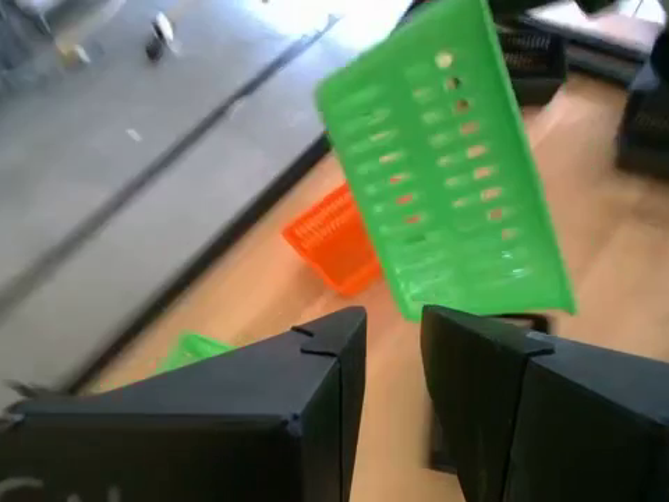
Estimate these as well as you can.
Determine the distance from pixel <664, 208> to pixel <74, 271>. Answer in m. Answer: 1.89
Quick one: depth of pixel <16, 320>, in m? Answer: 1.71
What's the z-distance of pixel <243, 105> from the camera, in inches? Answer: 83
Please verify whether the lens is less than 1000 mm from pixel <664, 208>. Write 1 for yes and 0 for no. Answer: 1
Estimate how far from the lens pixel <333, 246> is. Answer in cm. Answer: 59
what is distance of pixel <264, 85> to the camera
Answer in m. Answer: 2.16
